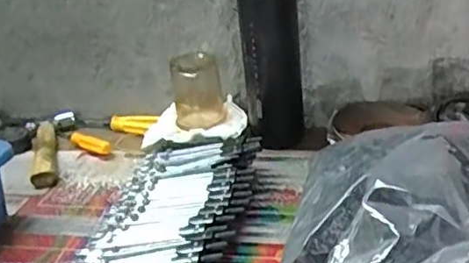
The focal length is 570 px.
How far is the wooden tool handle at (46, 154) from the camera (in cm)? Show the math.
Edge pixels: (44, 121), (44, 188)
Physical size ≈ 7.7 cm
Size in the image = 188 - 121 = 67 px
Depth = focal length · physical size / size in the image = 570 · 7.7 / 67 = 65.5 cm
